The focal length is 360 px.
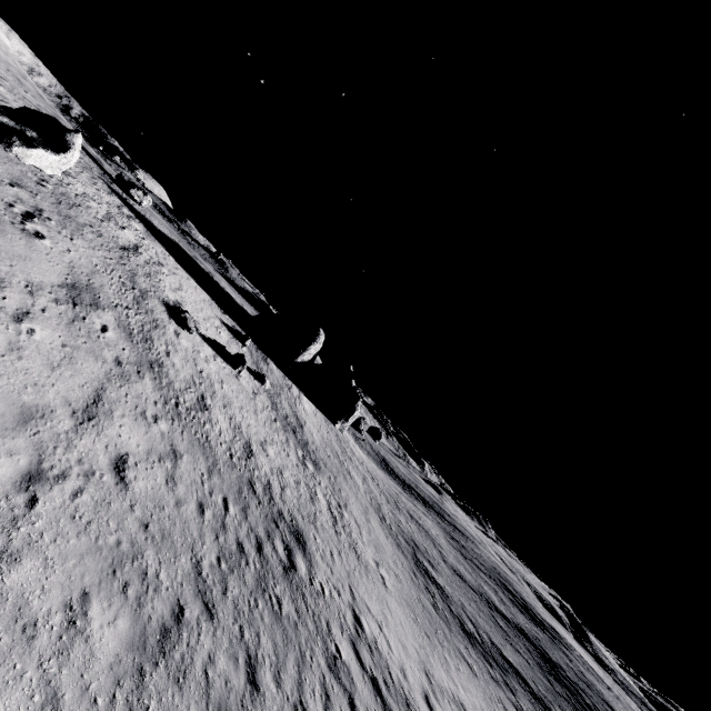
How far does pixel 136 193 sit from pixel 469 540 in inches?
3388

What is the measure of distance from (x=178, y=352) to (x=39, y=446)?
1173 cm

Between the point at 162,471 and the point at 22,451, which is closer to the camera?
the point at 22,451

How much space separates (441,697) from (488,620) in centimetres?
2296

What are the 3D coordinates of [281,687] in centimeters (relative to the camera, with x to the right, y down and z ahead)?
(-201, 901, 966)

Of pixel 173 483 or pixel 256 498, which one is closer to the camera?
pixel 173 483

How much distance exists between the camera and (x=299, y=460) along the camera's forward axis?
87.9ft

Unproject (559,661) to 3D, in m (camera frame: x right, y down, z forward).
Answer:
(23.98, 36.00, 41.81)

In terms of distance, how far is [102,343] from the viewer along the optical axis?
13.7 m

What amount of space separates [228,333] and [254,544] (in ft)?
70.6

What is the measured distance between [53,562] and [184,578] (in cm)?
347

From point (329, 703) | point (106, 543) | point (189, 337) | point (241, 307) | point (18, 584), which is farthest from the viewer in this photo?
point (241, 307)

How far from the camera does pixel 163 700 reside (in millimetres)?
6938

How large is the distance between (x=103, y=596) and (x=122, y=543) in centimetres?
137

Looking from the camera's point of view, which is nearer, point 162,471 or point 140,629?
point 140,629

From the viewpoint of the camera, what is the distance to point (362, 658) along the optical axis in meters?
14.2

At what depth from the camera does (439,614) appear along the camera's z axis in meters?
26.5

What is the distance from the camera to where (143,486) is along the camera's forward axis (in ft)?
34.7

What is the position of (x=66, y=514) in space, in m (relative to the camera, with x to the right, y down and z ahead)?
(-6.40, 3.53, 7.86)

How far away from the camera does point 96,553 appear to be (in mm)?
7848

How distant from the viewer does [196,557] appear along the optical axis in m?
10.4

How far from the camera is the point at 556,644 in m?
47.1

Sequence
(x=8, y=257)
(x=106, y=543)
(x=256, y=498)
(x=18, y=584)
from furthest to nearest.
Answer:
(x=256, y=498)
(x=8, y=257)
(x=106, y=543)
(x=18, y=584)
